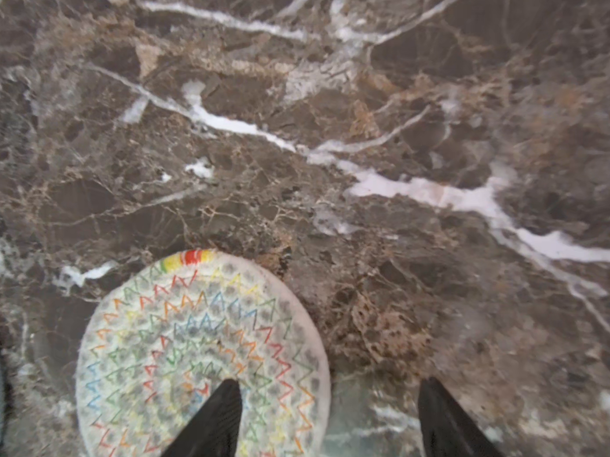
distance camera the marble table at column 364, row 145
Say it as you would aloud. twelve centimetres
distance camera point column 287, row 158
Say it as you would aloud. thirteen centimetres
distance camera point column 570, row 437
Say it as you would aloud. ten centimetres
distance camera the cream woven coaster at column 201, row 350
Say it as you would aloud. twelve centimetres
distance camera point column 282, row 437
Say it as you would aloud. eleven centimetres
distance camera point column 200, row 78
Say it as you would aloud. fourteen centimetres
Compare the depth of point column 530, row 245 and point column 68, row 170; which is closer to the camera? point column 530, row 245
